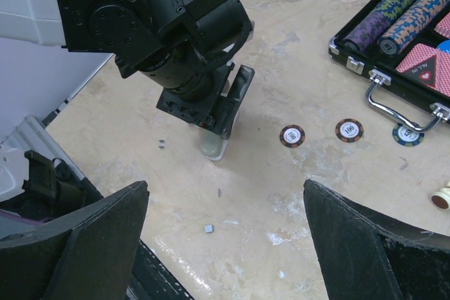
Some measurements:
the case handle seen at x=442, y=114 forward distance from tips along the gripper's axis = 0.20 m
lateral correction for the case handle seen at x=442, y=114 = right
